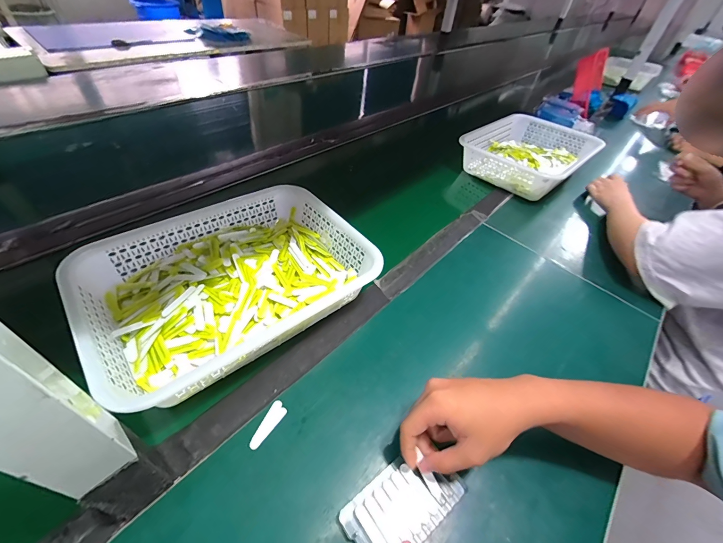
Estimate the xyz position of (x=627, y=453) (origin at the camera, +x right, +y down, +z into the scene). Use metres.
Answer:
(0.274, 0.187, 0.328)

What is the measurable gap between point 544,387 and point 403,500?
0.182 metres

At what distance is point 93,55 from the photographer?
4.169ft

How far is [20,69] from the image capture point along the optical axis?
1.022 meters

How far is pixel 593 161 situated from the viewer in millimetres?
1008

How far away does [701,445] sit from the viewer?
1.002 feet

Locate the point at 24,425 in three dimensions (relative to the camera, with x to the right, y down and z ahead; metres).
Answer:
(-0.181, 0.083, 0.171)

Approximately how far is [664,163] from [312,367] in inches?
50.33

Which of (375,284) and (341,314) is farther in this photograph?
(375,284)

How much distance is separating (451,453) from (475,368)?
166mm

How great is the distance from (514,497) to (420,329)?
21.9 cm

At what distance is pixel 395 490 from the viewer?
32.5 centimetres

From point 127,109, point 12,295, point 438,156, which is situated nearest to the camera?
point 12,295

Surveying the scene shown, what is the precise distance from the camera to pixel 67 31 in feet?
4.836

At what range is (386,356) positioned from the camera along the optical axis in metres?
0.441

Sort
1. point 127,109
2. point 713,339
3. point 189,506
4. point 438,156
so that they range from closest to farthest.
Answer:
point 189,506, point 713,339, point 127,109, point 438,156

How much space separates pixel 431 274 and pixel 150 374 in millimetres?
419

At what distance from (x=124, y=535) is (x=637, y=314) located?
0.769m

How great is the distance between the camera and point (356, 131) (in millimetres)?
1760

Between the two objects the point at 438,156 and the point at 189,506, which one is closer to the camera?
the point at 189,506

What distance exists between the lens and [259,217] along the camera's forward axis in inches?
22.06

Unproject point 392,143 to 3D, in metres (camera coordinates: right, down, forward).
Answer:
(0.185, -0.765, 1.901)

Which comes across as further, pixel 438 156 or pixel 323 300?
pixel 438 156
